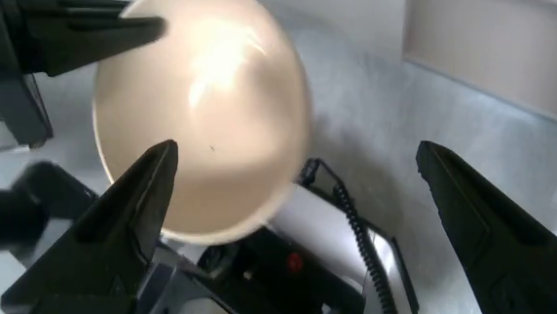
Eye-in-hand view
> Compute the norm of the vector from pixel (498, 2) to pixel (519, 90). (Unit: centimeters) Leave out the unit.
15.8
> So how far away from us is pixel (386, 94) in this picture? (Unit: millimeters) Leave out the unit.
724
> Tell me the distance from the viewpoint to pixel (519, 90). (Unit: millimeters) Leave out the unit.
548
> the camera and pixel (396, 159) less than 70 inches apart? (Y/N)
Y
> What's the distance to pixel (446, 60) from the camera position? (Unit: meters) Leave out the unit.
0.589
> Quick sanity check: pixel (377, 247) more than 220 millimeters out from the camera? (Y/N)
Y
